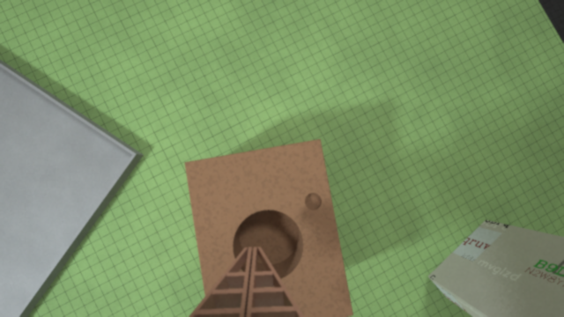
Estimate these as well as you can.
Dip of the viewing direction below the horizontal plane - 86°
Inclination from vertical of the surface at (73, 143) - 90°
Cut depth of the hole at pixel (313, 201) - 0.3cm
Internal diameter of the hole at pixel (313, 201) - 1.0cm
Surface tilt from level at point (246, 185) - 0°
